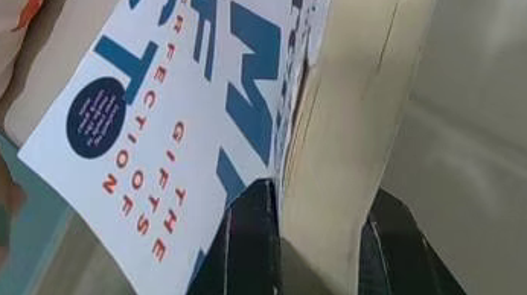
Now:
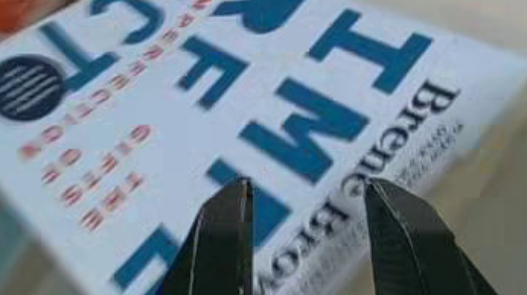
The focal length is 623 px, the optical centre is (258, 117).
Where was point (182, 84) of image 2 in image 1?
moved
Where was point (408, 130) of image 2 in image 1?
moved
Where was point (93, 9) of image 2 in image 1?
moved
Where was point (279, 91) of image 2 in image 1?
moved
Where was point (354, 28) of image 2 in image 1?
moved
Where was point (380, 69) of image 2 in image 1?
moved
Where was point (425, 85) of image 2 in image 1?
moved
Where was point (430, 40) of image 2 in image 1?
moved
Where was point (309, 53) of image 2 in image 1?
moved
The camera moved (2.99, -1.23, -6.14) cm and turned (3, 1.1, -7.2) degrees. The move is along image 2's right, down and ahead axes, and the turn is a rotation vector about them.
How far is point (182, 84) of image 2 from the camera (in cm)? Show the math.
In image 1: it moved, so can't triangulate
Depth by eye: about 26.0 cm
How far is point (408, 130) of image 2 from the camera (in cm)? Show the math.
In image 1: it moved, so can't triangulate
Depth by eye: about 20.0 cm
